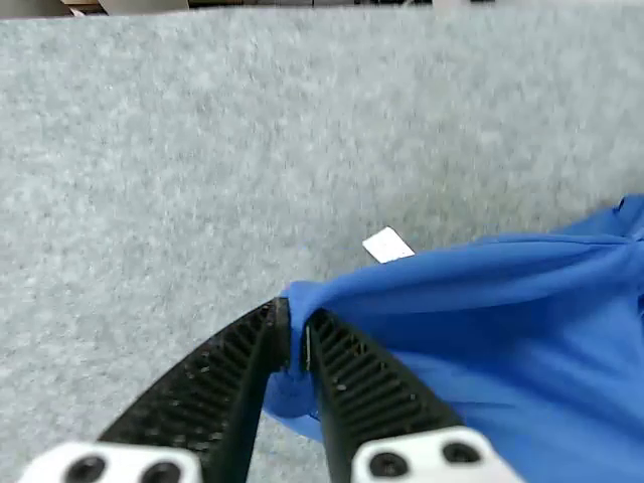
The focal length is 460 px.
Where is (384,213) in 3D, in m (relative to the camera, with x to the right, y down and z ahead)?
(0.047, -0.014, 0.285)

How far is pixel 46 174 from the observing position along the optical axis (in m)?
0.279

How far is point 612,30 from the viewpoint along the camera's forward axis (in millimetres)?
324

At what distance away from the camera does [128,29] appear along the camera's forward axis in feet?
1.001

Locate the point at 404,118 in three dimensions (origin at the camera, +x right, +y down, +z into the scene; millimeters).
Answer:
(62, -78, 301)

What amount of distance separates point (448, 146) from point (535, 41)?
0.343 feet

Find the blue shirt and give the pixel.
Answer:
(483, 332)

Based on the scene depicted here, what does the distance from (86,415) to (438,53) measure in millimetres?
312

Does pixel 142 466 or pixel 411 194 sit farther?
pixel 411 194

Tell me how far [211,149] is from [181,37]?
0.082m

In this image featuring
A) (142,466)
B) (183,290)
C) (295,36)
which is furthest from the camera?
(295,36)

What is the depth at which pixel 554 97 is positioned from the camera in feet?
1.022

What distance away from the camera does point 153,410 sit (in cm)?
8.8

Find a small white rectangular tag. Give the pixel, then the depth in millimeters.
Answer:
(385, 246), 281 millimeters

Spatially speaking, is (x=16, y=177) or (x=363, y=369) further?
(x=16, y=177)

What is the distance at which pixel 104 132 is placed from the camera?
0.287 meters

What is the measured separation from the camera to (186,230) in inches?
10.88

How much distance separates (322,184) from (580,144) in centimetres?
17.4

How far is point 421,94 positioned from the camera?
30.6cm
